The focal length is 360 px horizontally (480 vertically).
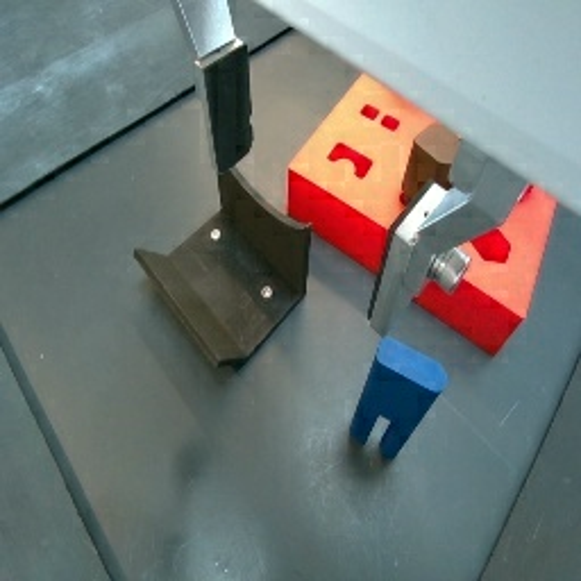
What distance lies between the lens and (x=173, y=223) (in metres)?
0.38

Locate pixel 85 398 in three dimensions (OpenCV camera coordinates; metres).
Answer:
(-0.168, 0.068, 0.297)

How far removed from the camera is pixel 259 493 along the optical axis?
0.27 m

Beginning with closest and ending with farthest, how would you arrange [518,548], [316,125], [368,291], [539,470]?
1. [518,548]
2. [539,470]
3. [368,291]
4. [316,125]

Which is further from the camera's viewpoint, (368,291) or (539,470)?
(368,291)

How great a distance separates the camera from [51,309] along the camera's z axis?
1.096ft

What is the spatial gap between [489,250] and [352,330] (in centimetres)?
14.0

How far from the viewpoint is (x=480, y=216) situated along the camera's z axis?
8.6 centimetres

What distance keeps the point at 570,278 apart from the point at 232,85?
1.279ft

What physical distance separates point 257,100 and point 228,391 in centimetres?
31.6

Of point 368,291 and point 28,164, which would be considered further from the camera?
point 28,164

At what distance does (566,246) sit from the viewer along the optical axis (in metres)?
0.38

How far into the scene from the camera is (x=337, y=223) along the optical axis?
352 millimetres

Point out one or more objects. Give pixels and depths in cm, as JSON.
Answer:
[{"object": "red board", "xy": [341, 205], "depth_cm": 33.5}, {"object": "dark fixture", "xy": [228, 278], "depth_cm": 34.4}]

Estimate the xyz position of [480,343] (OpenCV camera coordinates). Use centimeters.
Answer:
(17.8, 3.6, 31.9)

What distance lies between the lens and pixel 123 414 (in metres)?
0.29

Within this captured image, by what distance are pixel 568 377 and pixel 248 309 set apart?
0.29 m

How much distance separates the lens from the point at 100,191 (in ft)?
1.32
